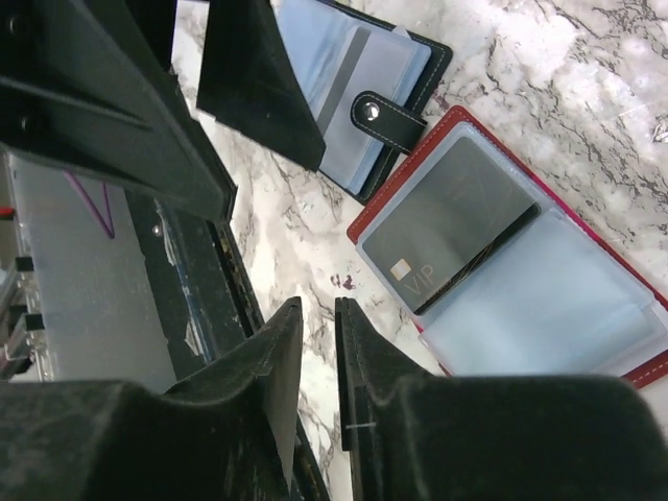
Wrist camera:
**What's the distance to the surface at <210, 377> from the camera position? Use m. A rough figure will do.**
About 0.08m from the camera.

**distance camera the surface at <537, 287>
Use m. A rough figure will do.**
Somewhere near 0.19m.

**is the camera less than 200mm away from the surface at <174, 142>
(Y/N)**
Y

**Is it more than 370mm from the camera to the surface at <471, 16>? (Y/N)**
N

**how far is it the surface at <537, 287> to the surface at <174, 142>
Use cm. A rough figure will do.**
Straight line: 16cm.

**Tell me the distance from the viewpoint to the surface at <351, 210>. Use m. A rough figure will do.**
Somewhere near 0.28m.

